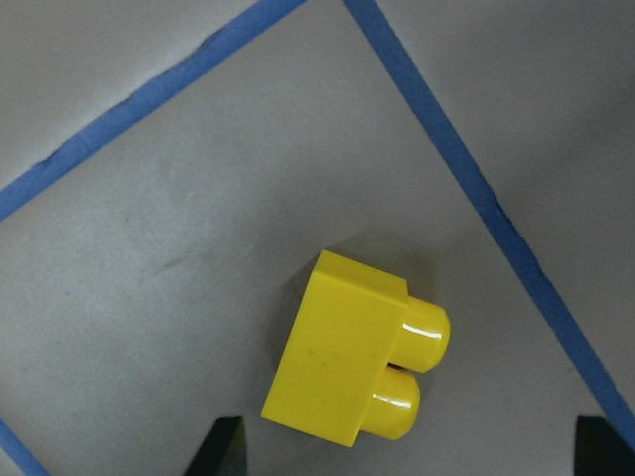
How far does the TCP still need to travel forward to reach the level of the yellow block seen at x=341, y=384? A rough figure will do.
0.04 m.
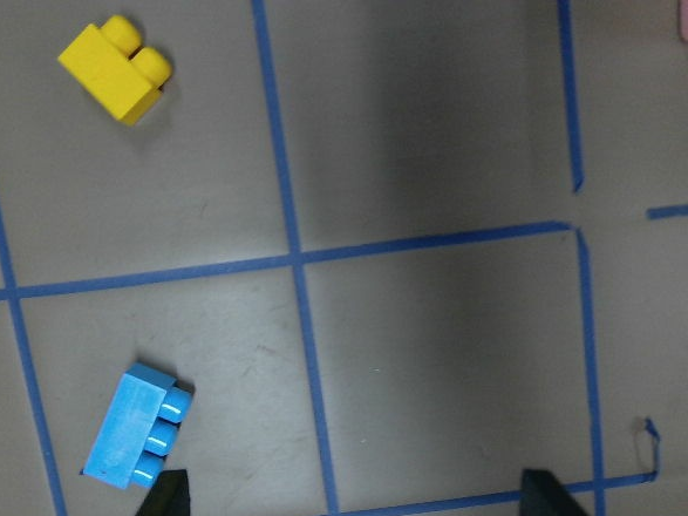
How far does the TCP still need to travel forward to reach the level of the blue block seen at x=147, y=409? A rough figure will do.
0.27 m.
